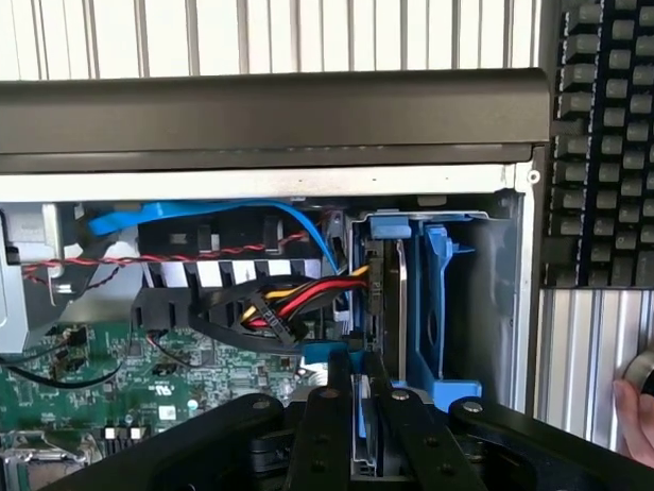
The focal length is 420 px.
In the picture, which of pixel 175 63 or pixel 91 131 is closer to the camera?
pixel 91 131

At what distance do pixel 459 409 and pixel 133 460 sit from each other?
7.4 centimetres

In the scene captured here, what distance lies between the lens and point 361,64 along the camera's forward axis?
0.329 metres

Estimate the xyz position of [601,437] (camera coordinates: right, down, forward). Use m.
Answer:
(0.239, 0.167, 0.360)

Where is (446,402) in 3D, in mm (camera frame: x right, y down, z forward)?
(54, 70, 187)

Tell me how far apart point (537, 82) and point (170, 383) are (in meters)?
0.322

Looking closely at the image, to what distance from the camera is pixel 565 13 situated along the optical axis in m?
0.297

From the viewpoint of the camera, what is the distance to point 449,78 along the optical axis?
0.528ft

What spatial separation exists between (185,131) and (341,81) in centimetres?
6.3

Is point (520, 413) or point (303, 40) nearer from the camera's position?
point (520, 413)

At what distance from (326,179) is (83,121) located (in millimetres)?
97

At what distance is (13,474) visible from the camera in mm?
341

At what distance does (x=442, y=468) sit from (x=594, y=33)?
32.9 centimetres

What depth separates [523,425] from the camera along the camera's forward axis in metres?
0.094

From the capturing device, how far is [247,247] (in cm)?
22.4

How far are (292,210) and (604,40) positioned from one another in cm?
25.6

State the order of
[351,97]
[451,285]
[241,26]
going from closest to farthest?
[351,97] < [451,285] < [241,26]

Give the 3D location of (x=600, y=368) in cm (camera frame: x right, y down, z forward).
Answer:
(23.3, 10.5, 35.3)

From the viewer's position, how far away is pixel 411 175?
0.161 m

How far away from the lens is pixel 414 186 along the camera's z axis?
0.162 meters

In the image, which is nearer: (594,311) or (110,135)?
(110,135)

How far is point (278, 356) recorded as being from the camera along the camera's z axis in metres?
0.332

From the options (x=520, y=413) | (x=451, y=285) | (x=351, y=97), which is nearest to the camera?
(x=520, y=413)
